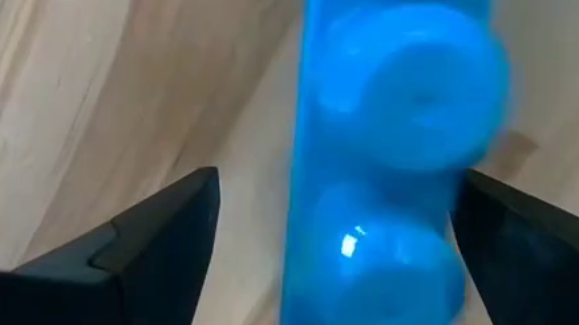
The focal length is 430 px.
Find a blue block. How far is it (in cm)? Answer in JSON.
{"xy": [403, 110], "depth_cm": 7.5}
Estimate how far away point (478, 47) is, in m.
0.074
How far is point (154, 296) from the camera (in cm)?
6.9
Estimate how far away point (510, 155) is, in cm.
12.5
